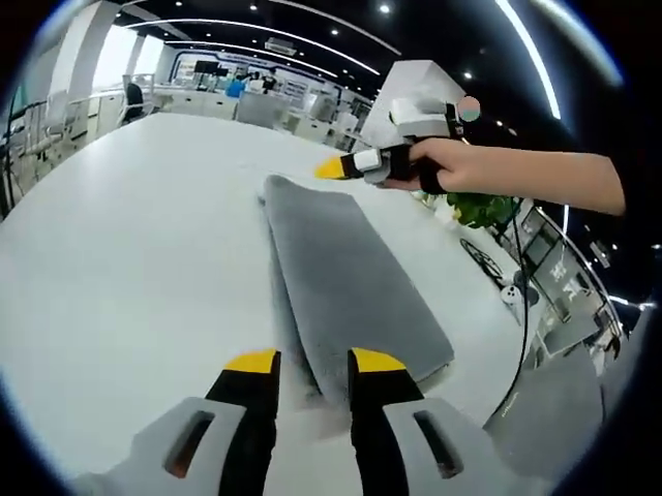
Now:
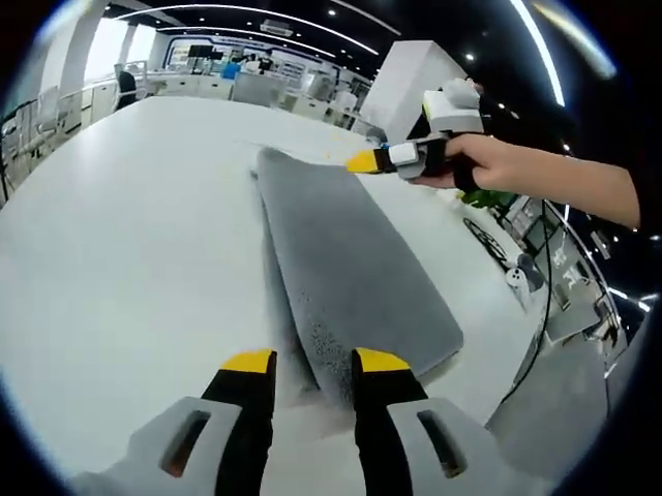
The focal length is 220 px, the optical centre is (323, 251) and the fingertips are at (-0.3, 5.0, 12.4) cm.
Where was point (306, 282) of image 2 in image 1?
[310, 301]
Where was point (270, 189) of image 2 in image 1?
[276, 215]
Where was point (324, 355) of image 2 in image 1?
[326, 365]
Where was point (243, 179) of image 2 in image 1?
[250, 204]
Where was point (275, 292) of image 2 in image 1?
[282, 310]
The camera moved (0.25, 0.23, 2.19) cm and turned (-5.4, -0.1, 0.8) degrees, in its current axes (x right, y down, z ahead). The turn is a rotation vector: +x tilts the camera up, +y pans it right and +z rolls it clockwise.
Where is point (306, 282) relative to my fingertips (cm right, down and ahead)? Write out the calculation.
Same point in image 1: (310, 301)
Lens distortion: small
With the camera's turn undone = (310, 301) rotated by (5.4, 0.1, -0.8) degrees = (311, 280)
Shift in x = 311 - 306 = 5 px, too small to triangulate
Depth: about 17.1 cm
Right of the camera = (x - centre x) * depth / focal length = (306 - 323) * 17.1 / 220 = -1.3 cm
Down from the camera = (y - centre y) * depth / focal length = (282 - 251) * 17.1 / 220 = 2.4 cm
From the fingertips = (right, down, depth) - fingertips = (-1.3, 2.4, 17.1) - (-0.3, 5.0, 12.4) = (-1.0, -2.6, 4.7) cm
Between the fingers? no
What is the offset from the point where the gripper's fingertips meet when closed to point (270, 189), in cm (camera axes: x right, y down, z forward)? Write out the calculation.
Same point in image 1: (276, 215)
Lens distortion: small
With the camera's turn undone = (276, 215) rotated by (5.4, 0.1, -0.8) degrees = (275, 194)
Shift in x = 275 - 270 = 5 px, too small to triangulate
Depth: about 24.9 cm
Right of the camera: about -6.3 cm
Down from the camera: about -7.3 cm
From the fingertips = (right, down, depth) - fingertips = (-6.3, -7.3, 24.9) - (-0.3, 5.0, 12.4) = (-6.0, -12.3, 12.5) cm
Between the fingers? no
